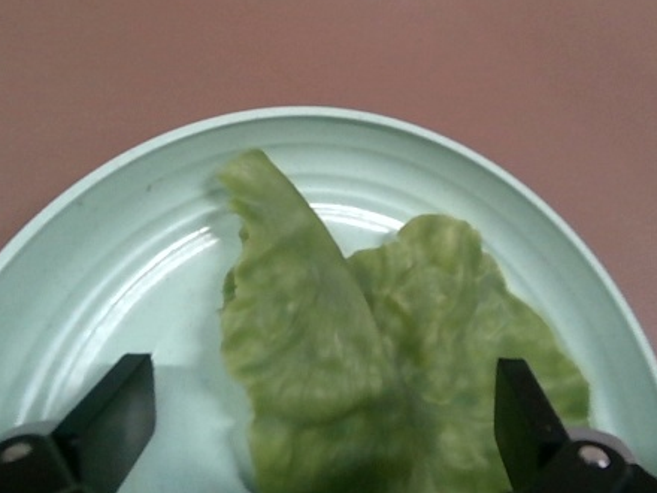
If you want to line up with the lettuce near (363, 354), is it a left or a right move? right
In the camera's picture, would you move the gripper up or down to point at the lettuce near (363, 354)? up
